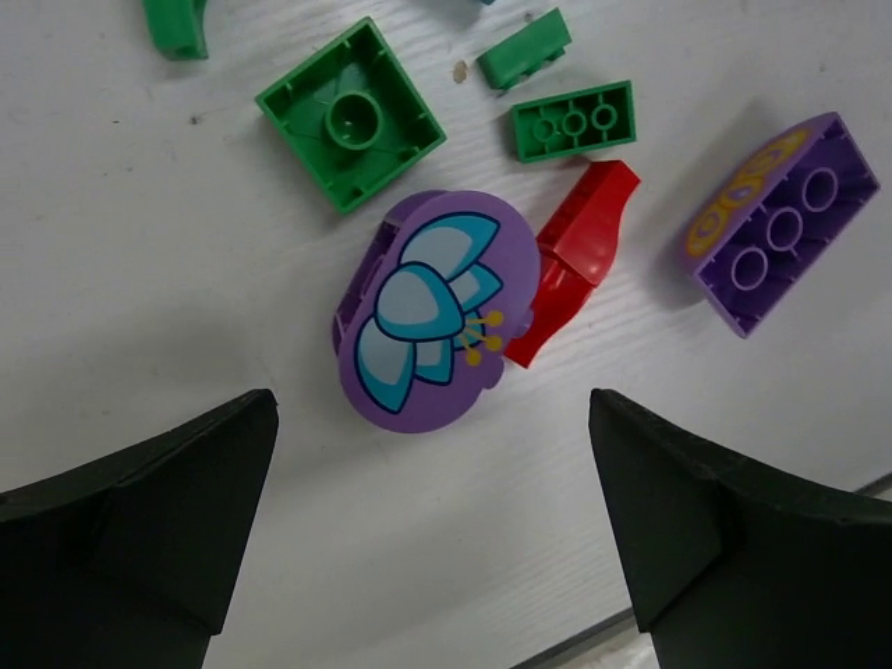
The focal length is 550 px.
Which way do you tap the green lego at 349,110, left or right in this view, to open the gap between it and the red lego at 580,237?
A: right B: left
B
Sweeping sideways from the photo's centre, which direction gets you to the edge without ever passing the red lego at 580,237, right or left?
A: right B: left
B
